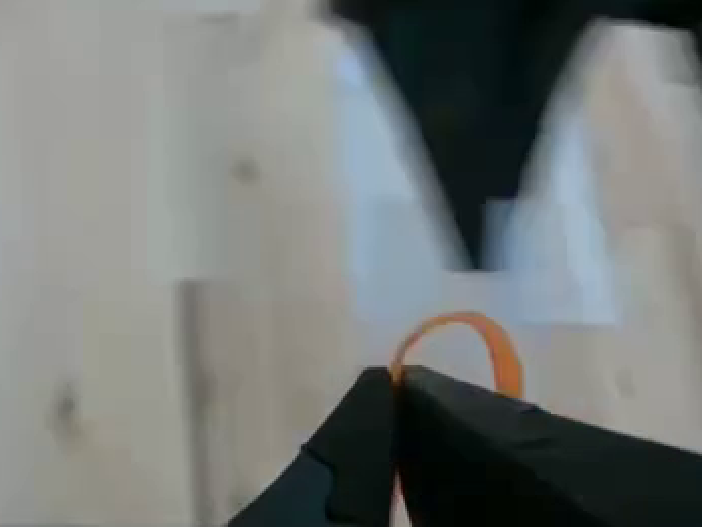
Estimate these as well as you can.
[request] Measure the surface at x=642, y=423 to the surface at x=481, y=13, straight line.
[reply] roughly 280 millimetres
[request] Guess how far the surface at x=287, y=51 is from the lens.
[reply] 369 millimetres from the camera.
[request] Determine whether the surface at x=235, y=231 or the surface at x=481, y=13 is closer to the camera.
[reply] It's the surface at x=481, y=13.
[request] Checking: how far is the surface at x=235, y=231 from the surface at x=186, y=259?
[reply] They're about 28 millimetres apart.
